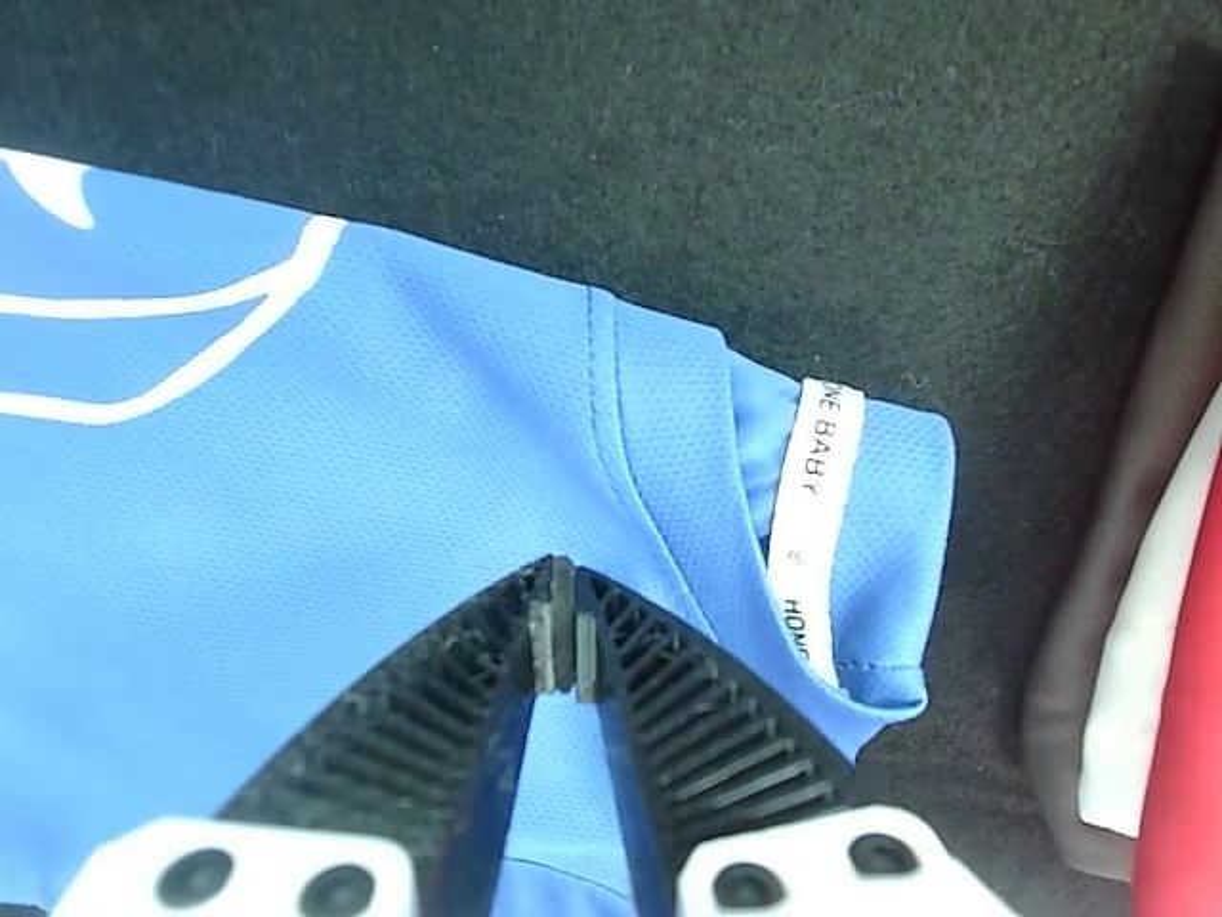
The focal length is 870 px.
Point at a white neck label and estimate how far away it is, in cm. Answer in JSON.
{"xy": [820, 480], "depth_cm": 14.5}
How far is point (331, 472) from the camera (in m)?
0.157
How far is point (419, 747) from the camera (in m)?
0.093
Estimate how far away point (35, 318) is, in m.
0.155
